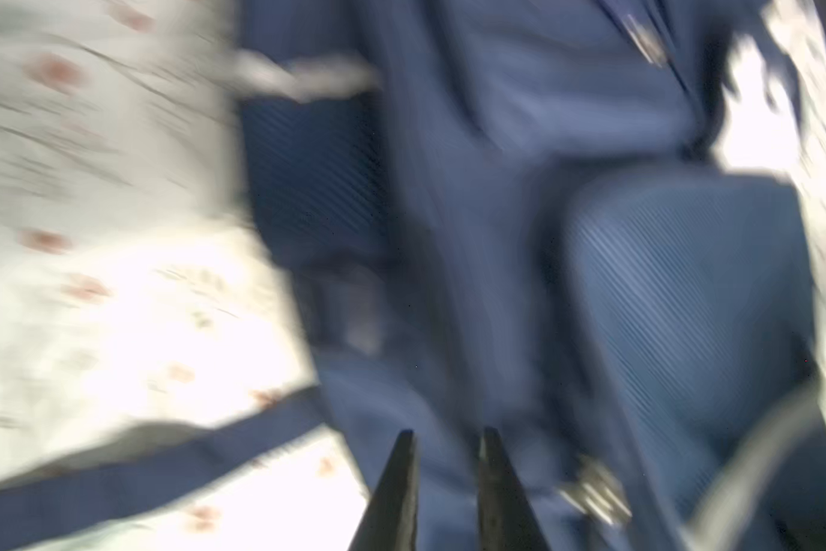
Question: the depth at the navy strap?
Answer: 6.5 in.

Question: Operator check: the navy strap left or right of TCP?
Answer: Left.

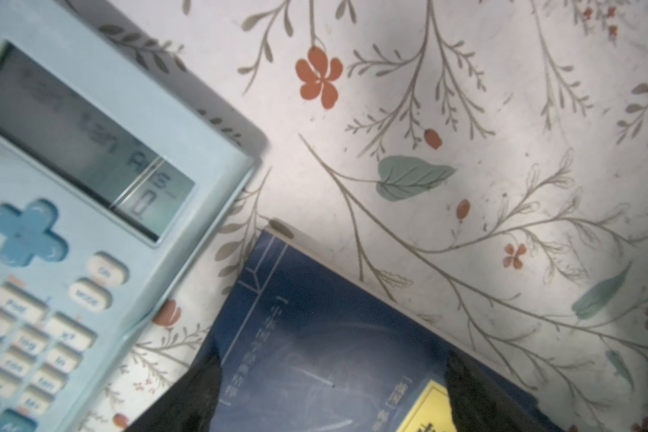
Question: the depth at the yellow label located at (428, 427)?
Answer: 4.2 in.

Question: Operator check: the yellow label located at (428, 427) left or right of TCP?
Answer: Right.

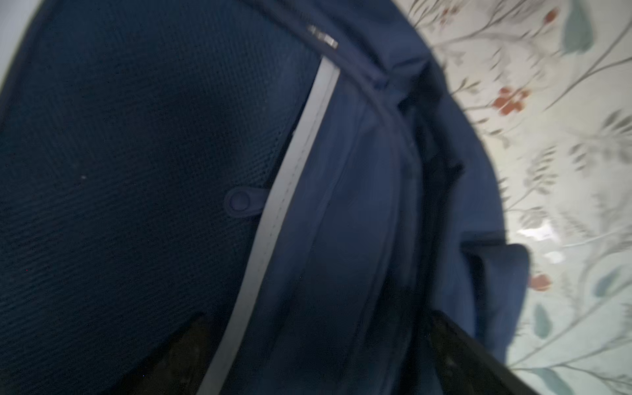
Question: the depth at the strap located at (281, 192)?
Answer: 3.8 in.

Question: Operator check: the bag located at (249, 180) left or right of TCP?
Answer: Left.

